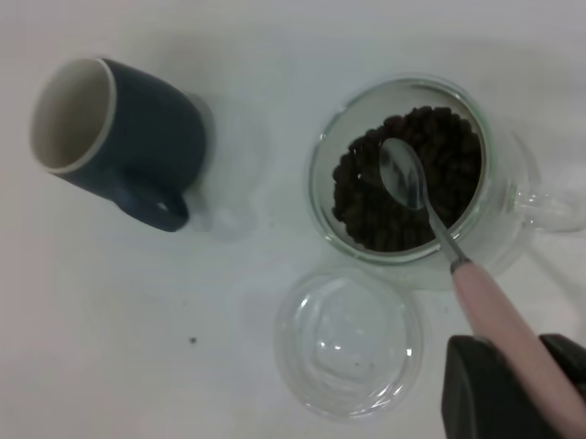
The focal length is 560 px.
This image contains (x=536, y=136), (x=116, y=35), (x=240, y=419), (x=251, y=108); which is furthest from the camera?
(x=116, y=35)

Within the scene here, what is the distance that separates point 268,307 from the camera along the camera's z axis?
1.183ft

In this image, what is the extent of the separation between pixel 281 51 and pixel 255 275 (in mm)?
161

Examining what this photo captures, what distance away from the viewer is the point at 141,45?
471 mm

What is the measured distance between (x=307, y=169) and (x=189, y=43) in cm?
22.1

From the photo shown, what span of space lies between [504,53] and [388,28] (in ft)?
0.25

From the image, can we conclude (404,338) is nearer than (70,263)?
Yes

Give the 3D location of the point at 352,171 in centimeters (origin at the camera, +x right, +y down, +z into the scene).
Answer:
(3.2, -2.7, 28.1)

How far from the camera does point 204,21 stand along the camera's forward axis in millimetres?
440

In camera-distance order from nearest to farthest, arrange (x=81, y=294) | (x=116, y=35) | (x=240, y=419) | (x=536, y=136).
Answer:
(x=536, y=136), (x=240, y=419), (x=81, y=294), (x=116, y=35)

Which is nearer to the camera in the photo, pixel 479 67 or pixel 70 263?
pixel 479 67

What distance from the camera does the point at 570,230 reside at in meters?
0.28

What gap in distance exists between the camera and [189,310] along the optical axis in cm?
39.2

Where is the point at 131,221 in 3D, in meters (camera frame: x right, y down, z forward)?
(-0.122, -0.002, 0.436)

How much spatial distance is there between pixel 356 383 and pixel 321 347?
0.03 meters

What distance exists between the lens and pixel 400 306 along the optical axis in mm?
318

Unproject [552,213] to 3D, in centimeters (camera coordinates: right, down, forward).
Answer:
(13.6, -0.6, 28.9)

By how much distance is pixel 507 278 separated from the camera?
0.29 meters

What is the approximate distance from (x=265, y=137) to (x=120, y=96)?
100 millimetres

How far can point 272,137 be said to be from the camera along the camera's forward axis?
1.267 feet

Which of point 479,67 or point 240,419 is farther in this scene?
point 240,419

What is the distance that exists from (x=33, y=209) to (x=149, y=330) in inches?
7.07

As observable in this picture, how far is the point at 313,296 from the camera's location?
345mm
